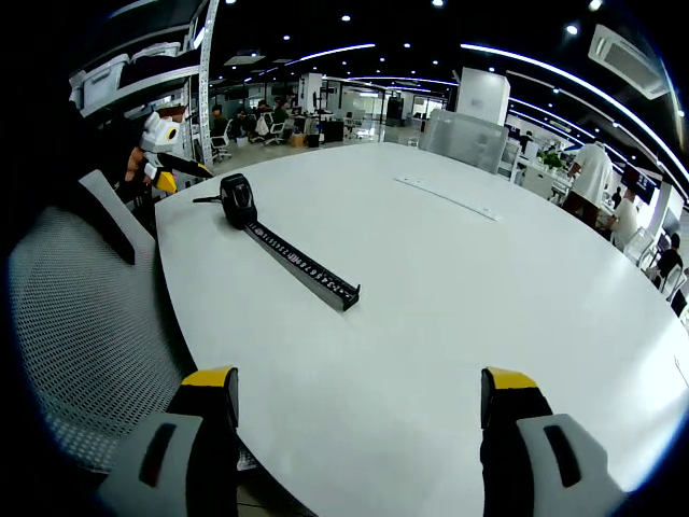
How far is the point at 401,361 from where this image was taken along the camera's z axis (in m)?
0.199

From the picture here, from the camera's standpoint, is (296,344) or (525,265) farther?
(525,265)

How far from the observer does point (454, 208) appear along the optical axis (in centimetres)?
48.8

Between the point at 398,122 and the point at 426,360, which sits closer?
the point at 426,360

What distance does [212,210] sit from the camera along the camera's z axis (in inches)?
16.37

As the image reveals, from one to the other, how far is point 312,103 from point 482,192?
6140 mm

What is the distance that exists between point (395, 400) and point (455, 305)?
0.142 metres

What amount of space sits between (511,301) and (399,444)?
24.5 centimetres

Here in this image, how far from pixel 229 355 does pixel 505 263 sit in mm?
420

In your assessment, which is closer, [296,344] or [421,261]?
[296,344]

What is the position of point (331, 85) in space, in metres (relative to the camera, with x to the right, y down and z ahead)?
(-0.621, -5.006, 4.929)

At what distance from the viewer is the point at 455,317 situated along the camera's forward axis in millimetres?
242

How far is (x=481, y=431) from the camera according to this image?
13.8 cm

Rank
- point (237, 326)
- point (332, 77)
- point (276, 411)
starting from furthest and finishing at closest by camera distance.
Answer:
1. point (332, 77)
2. point (237, 326)
3. point (276, 411)

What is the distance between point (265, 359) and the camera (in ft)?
0.622

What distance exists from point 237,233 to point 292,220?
100 mm

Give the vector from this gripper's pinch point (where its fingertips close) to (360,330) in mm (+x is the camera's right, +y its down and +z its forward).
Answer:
(3, 4, 99)

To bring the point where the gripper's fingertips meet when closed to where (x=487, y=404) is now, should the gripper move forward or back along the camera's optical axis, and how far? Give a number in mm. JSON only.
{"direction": "back", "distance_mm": 49}

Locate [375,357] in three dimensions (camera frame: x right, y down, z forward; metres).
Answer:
(0.021, 0.087, 0.202)

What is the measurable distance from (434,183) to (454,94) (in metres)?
5.471

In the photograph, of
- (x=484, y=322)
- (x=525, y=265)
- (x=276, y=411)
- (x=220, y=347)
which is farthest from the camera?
(x=525, y=265)

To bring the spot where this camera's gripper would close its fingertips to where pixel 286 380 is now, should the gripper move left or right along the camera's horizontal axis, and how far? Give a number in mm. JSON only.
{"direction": "left", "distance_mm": 62}

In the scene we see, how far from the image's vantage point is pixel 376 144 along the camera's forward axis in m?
1.063

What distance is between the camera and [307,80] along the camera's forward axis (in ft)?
15.109

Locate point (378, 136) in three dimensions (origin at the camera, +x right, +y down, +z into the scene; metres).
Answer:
(0.612, -3.129, 4.923)

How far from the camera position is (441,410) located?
0.158 metres

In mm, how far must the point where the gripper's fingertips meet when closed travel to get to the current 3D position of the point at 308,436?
83
